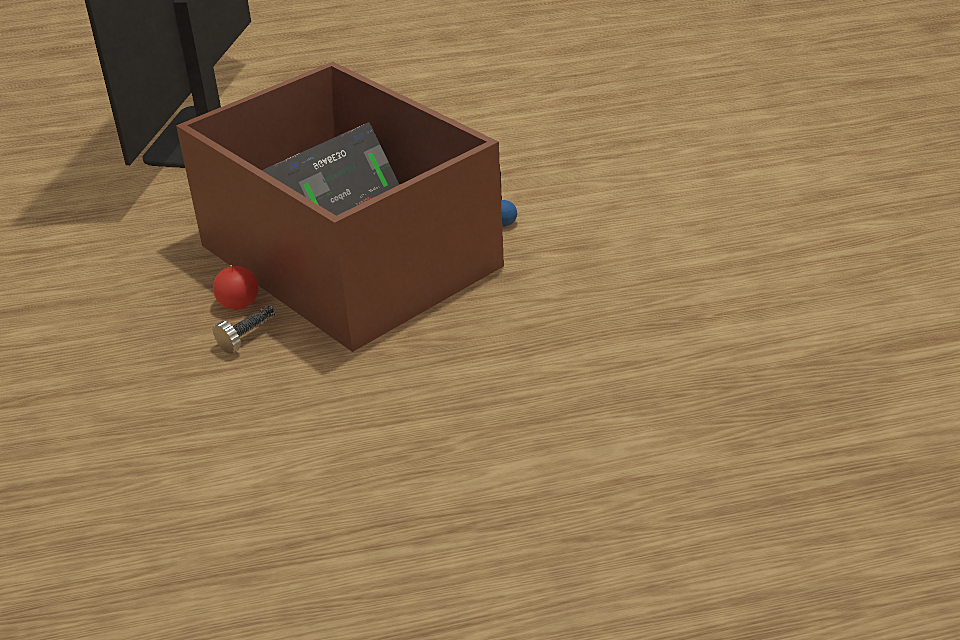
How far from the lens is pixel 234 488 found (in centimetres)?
157.3

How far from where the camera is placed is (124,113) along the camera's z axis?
1999 mm

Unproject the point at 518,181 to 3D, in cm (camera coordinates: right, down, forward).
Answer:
(6.6, -23.9, 214.4)

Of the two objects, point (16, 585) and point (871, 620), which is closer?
point (871, 620)

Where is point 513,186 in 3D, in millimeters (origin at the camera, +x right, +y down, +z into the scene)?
(57, -229, 2132)

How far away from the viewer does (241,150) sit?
1.99 meters

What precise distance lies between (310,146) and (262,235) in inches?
11.64

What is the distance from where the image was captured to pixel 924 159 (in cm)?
214.1

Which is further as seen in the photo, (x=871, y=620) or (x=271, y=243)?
(x=271, y=243)

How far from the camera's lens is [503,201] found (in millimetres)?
2013

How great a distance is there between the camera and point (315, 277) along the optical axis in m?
1.77

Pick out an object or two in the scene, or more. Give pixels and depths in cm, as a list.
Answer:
- bolt (234, 332): 176.9 cm

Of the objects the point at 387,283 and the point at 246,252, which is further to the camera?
the point at 246,252

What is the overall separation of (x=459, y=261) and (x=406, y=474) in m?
0.41

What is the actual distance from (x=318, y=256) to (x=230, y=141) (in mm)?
346

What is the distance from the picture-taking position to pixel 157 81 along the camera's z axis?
2.10 meters

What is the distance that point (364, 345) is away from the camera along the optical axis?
179.6 centimetres

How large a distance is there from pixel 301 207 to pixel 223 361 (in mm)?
258
